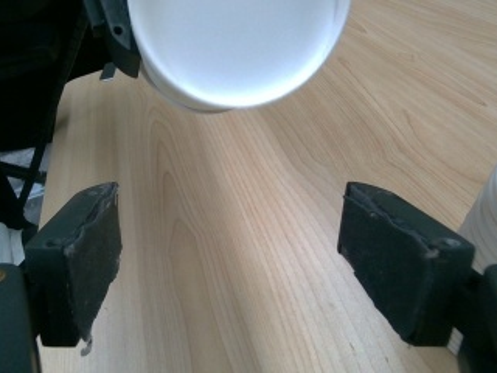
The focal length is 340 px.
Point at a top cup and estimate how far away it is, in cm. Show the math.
Location: (232, 52)
Edges: (142, 55), (326, 55)
Apparent size = 326 - 142 = 184 px
Real size ≈ 4.8 cm
Depth = focal length · real size / apparent size = 340 · 4.8 / 184 = 8.9 cm
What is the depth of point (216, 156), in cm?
32.3
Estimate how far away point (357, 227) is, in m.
0.09
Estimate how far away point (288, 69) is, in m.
0.09
